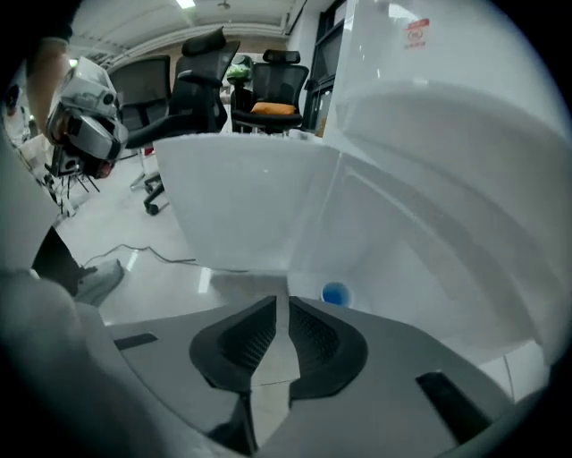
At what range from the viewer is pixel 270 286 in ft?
1.352

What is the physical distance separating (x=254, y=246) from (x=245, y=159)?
207 mm

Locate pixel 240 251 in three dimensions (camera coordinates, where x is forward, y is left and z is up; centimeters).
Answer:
(34.5, 11.4, -6.2)

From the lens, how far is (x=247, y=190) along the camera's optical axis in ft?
0.795

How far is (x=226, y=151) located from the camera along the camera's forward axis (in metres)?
0.194

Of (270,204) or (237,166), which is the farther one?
(270,204)

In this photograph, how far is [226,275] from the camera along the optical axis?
0.418 m

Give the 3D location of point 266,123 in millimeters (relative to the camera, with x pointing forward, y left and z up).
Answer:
(763, 115, 694)

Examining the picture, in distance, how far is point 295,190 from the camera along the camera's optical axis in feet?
0.815

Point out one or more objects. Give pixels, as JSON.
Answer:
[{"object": "cup", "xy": [335, 293]}]

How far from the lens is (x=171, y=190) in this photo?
0.219 metres

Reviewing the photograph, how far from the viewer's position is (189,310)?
31.5cm

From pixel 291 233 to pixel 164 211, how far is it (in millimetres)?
744

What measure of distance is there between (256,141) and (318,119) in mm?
2216

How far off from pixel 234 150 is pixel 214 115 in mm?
588

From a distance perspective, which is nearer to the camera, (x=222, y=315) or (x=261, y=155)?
(x=222, y=315)

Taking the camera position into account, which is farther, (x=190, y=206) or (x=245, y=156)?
(x=190, y=206)

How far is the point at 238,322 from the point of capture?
66 millimetres
